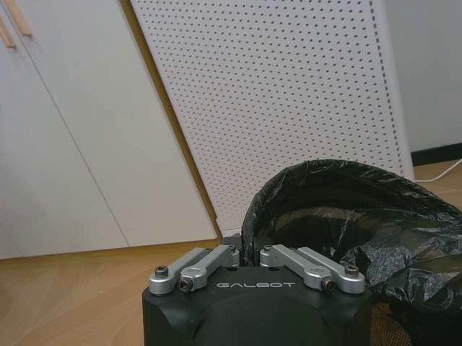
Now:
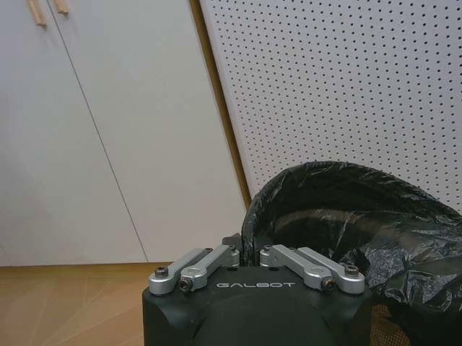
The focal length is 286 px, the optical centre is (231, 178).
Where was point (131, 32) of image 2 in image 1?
[84, 49]
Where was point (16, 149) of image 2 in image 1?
[9, 155]
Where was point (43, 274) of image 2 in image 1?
[49, 262]
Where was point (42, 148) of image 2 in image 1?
[29, 153]
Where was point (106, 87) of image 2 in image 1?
[72, 97]
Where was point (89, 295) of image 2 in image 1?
[83, 277]
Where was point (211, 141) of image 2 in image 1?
[162, 139]
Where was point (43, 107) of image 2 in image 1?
[25, 117]
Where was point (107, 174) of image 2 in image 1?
[84, 172]
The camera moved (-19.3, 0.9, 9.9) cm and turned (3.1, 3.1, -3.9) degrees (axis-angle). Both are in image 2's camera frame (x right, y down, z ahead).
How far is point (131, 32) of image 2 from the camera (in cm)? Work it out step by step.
Match in image 1: (84, 49)
Lens distortion: small
Corrected for the turn = (84, 49) rotated by (-3.1, -3.1, 3.9) degrees = (76, 54)
Shift in x = 76 − 131 = -55 px
Pixels from centre = 76 − 231 = -155 px
Depth = (focal length × move right − pixels from centre × move ahead) ÷ shift = (286 × (-19.3) − (-155) × 9.9) ÷ (-55) = (-5519.8 − (-1534.5)) ÷ (-55) = -3985.3 ÷ (-55) = 72.5 cm
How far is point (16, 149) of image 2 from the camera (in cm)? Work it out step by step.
Match in image 1: (9, 155)
Lens distortion: small
Corrected for the turn = (9, 155) rotated by (-3.1, -3.1, 3.9) degrees = (-14, 154)
Shift in x = -14 − 16 = -30 px
Pixels from centre = -14 − 231 = -245 px
Depth = (focal length × move right − pixels from centre × move ahead) ÷ shift = (286 × (-19.3) − (-245) × 9.9) ÷ (-30) = (-5519.8 − (-2425.5)) ÷ (-30) = -3094.3 ÷ (-30) = 103.1 cm
